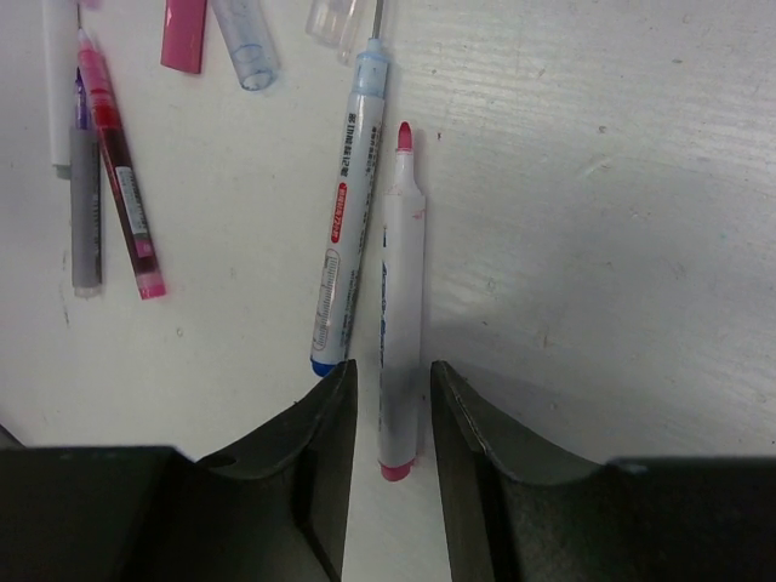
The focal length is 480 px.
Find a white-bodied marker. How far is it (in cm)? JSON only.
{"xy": [403, 203], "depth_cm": 13.8}
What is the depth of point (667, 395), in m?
0.121
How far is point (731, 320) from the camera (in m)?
0.111
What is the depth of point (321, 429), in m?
0.091
